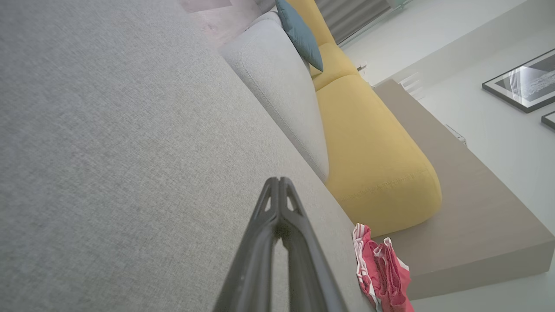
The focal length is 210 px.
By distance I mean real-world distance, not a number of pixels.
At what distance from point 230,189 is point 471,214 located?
96.5 cm

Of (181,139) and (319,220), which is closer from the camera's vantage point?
(181,139)

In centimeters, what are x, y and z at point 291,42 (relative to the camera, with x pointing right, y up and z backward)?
(8.8, 81.2, -138.0)

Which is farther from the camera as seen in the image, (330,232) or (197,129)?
(330,232)

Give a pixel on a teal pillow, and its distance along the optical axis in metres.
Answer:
[300,34], 1.507 metres

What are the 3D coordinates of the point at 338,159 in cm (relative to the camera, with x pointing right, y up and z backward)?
(27.0, 2.8, -93.8)

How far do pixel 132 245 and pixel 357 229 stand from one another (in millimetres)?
520

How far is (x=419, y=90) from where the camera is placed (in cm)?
178.5

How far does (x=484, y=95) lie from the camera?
1.42 meters

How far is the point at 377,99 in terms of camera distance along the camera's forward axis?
1.18 m

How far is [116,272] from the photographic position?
0.411ft

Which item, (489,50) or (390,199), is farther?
(489,50)

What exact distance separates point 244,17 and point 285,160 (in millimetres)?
2311

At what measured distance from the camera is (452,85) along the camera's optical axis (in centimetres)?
165.9

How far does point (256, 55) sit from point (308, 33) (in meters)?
1.28

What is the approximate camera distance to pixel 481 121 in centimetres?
131.1

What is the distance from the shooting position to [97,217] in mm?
127

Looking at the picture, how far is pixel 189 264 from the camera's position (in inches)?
6.41
